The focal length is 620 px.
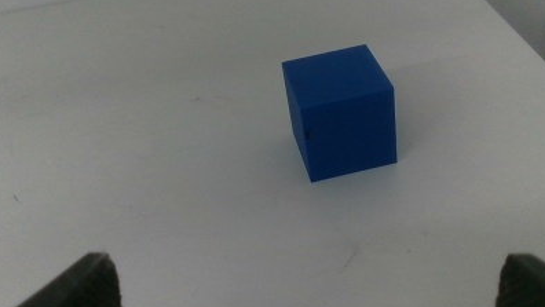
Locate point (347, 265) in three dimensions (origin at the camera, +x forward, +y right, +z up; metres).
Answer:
(0.297, 0.035, -0.053)

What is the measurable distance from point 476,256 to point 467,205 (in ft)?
0.114

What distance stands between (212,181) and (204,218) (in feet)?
0.102

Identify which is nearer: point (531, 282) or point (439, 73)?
point (531, 282)

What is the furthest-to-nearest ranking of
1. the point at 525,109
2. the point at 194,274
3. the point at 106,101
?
the point at 106,101 → the point at 525,109 → the point at 194,274

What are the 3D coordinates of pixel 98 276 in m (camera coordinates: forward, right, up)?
(0.105, -0.029, -0.021)

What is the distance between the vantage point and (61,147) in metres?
0.414

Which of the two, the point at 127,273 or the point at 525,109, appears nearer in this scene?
the point at 127,273

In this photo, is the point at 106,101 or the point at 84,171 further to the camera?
the point at 106,101

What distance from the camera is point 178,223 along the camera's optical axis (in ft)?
1.109

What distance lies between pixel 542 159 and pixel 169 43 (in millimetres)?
307

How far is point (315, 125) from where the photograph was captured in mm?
325

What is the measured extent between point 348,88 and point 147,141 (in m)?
0.148

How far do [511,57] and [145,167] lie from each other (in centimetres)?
25.2

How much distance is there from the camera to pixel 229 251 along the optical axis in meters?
0.315

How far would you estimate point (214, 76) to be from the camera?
461 millimetres

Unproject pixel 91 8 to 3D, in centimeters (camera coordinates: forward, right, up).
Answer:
(60.4, -17.7, 14.1)

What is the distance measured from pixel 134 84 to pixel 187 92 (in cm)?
4.9

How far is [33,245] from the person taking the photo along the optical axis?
34.1 cm

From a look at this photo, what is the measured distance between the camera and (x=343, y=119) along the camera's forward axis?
0.325 metres

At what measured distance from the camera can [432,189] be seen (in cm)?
32.9

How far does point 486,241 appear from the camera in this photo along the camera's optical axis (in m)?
0.295

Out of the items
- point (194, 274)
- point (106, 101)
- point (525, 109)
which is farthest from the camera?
point (106, 101)
